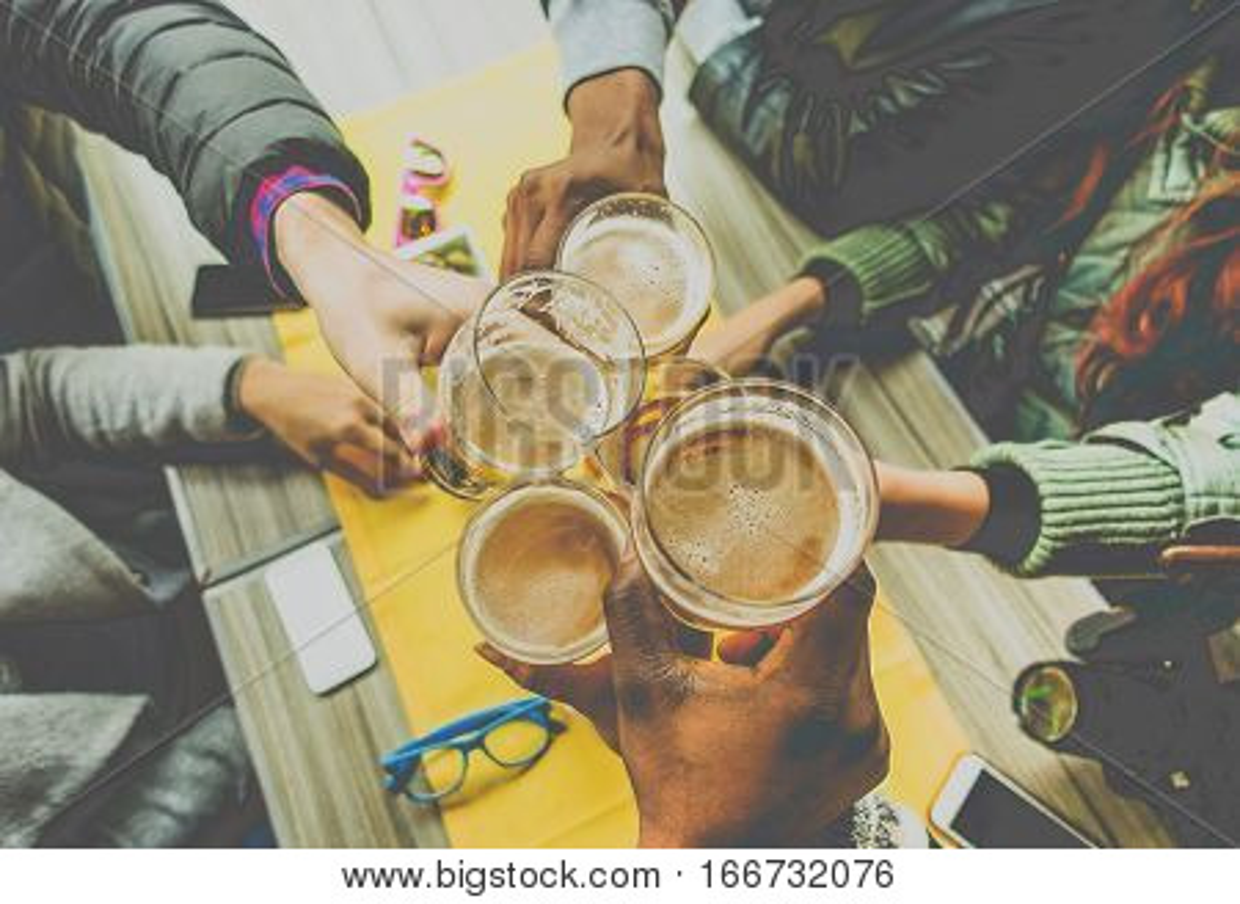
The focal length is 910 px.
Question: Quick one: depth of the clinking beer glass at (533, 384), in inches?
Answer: It's about 13.9 inches away.

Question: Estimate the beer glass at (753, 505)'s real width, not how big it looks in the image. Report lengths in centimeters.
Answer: About 8.5 centimeters.

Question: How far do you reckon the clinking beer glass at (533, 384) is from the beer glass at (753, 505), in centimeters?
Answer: That's roughly 9.6 centimeters.

